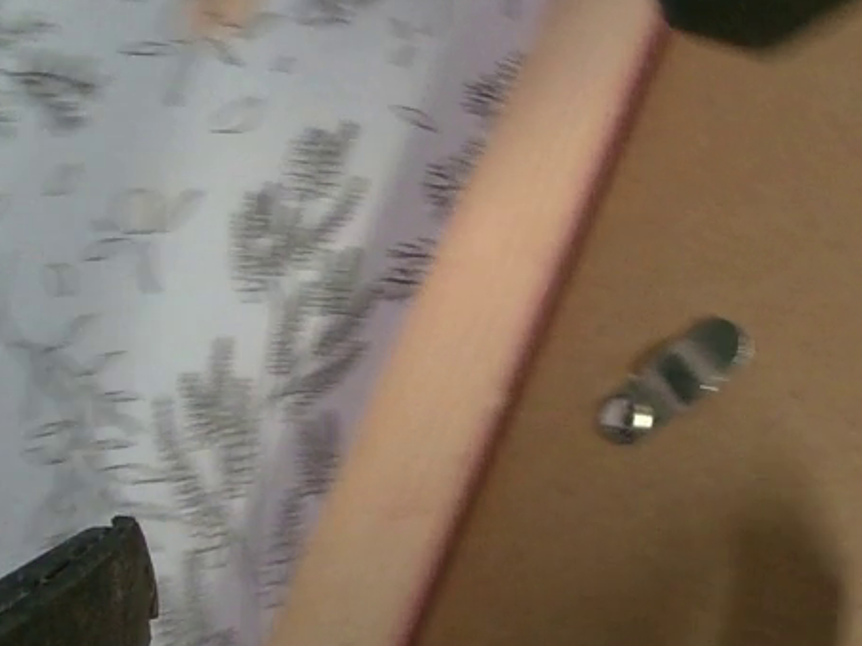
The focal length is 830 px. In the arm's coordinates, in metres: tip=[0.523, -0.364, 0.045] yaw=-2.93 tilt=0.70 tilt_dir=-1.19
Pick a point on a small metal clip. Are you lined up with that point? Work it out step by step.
Small metal clip: pixel (685, 370)
Spot straight below the gripper: (525, 556)
Gap right in the picture ≈ 0.024 m
Gap up in the picture ≈ 0.025 m
Picture right, in the arm's axes = (cos(yaw), sin(yaw)) = (cos(-2.93), sin(-2.93)) = (-0.978, -0.210)
Picture up, in the arm's axes = (-sin(yaw), cos(yaw)) = (0.210, -0.978)
Move = gap right · picture right + gap up · picture up = 0.024 · (-0.978, -0.210) + 0.025 · (0.210, -0.978) = (-0.018, -0.029) m
New position = tip + move = (0.523, -0.364) + (-0.018, -0.029) = (0.505, -0.393) m
Length of the move = √((-0.018)² + (-0.029)²) = 0.034 m
Lined up (within 0.02 m)? 0.034 ≥ 0.02, so no
